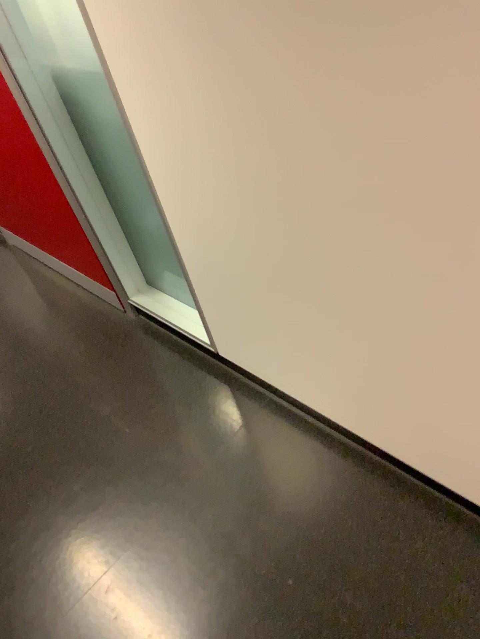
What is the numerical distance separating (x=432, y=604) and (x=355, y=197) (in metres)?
0.84

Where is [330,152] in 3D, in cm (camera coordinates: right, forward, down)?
(13, 76, -23)

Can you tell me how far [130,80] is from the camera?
1.00m

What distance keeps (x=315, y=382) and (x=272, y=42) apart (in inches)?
30.6

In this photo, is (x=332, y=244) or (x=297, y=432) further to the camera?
(x=297, y=432)

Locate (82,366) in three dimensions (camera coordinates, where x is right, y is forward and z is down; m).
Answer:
(-0.54, 1.82, 0.19)

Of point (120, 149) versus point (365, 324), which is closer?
point (365, 324)

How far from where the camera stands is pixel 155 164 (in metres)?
1.13

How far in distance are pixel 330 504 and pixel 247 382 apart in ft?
1.47

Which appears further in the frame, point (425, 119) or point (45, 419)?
point (45, 419)

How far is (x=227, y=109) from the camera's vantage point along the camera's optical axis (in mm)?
858

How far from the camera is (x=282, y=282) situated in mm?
1081

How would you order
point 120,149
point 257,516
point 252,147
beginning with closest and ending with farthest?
point 252,147 < point 257,516 < point 120,149

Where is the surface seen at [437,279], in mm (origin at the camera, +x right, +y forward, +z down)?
(290, 772, -49)

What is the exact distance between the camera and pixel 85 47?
121cm

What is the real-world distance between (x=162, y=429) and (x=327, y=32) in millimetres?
1178

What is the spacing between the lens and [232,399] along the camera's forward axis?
61.5 inches

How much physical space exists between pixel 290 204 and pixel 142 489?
2.95 ft

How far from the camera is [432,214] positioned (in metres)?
0.71

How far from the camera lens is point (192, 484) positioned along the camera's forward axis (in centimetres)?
139

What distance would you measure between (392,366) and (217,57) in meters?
0.62

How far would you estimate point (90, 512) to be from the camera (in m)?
1.40

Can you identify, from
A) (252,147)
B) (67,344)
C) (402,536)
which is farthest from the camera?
(67,344)
